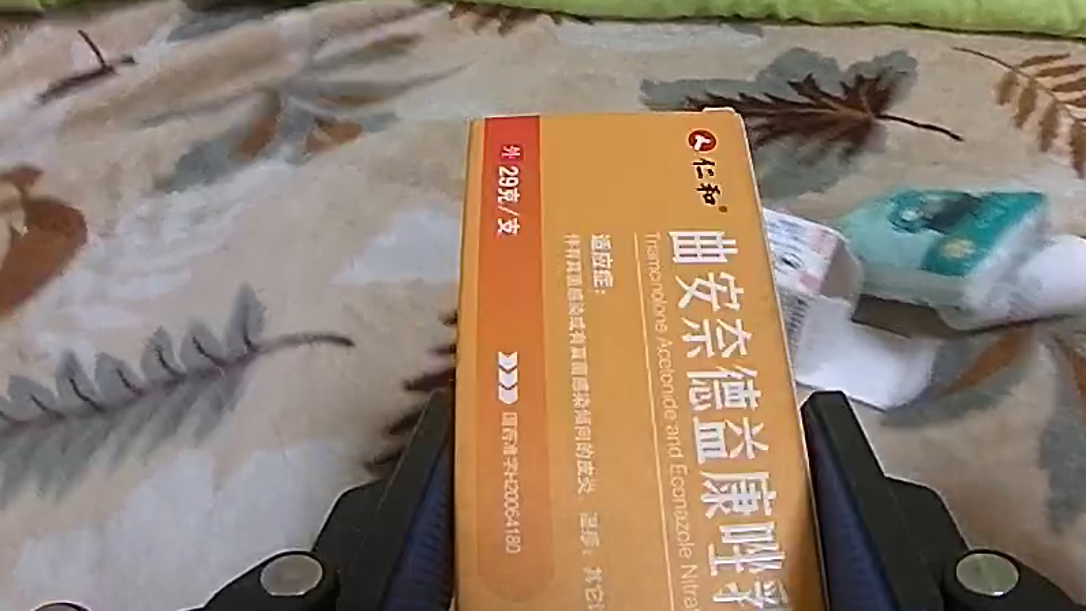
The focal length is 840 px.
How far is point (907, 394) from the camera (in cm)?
26.1
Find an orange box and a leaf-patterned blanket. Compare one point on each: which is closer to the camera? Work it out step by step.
Orange box: pixel (641, 608), depth ≈ 9.0 cm
Leaf-patterned blanket: pixel (111, 288), depth ≈ 28.5 cm
Comparison: 9.0 < 28.5
Closer to the camera: orange box
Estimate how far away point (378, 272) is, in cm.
28.2
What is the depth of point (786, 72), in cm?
44.3
